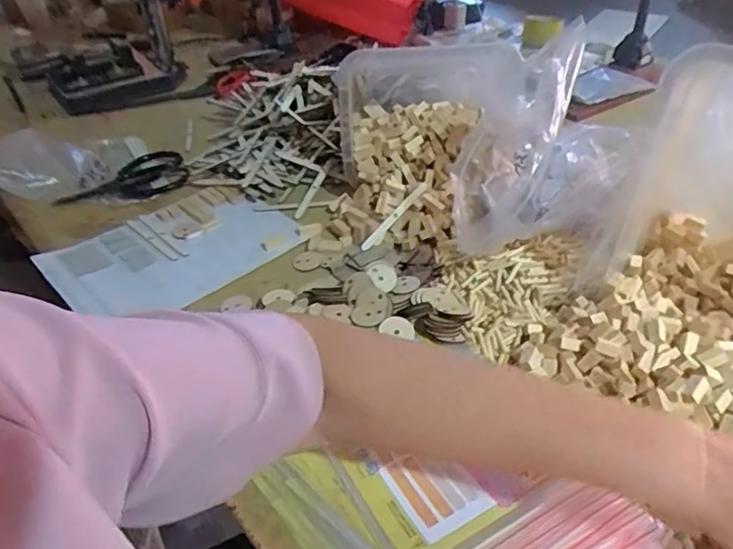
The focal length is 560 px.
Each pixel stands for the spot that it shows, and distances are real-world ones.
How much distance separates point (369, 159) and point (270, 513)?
1.551ft

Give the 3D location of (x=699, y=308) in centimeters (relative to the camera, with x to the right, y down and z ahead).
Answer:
(33.0, 3.4, 55.9)

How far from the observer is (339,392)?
1.078ft

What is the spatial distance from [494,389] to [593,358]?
0.222 meters

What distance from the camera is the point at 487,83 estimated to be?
38.08 inches

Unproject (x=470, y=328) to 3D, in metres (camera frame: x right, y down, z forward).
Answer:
(0.102, 0.053, 0.554)

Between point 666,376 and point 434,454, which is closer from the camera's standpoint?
point 434,454

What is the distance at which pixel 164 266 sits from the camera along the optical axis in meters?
0.676

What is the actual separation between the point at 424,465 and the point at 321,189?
457mm

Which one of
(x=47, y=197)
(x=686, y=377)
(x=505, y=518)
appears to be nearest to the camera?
(x=505, y=518)

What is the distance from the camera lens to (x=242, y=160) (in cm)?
79.7

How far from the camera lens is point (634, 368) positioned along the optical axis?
1.591ft

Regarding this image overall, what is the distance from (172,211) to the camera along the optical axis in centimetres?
75.0

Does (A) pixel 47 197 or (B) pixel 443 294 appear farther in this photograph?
(A) pixel 47 197

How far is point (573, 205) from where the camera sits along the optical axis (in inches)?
25.19

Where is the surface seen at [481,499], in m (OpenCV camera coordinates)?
(0.083, 0.162, 0.406)

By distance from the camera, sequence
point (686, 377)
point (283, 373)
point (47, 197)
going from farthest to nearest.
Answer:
point (47, 197), point (686, 377), point (283, 373)

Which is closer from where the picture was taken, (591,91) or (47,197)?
(47,197)

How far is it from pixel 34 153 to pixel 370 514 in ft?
2.457

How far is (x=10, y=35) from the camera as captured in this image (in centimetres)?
128.9

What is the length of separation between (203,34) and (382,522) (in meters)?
1.179

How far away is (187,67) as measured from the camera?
1.103m

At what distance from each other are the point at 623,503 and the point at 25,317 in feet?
1.220
